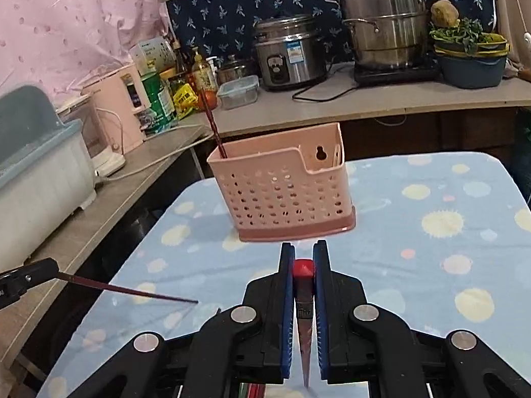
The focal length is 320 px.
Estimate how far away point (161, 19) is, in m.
1.232
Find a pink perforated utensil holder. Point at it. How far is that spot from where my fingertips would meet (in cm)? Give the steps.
Where the fingertips would meet: pixel (307, 262), depth ≈ 12.9 cm
Pink perforated utensil holder: pixel (285, 190), depth ≈ 42.7 cm
Ahead = object depth - fingertip depth = 42.7 - 12.9 = 29.8 cm
Right of the fingertips ≈ -2.7 cm
Down from the fingertips ≈ -1.6 cm
Straight-line distance = √(ahead² + right² + down²) = √(29.8² + (-2.7)² + (-1.6)²) = 30.0 cm
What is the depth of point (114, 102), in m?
0.775
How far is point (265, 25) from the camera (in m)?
1.002
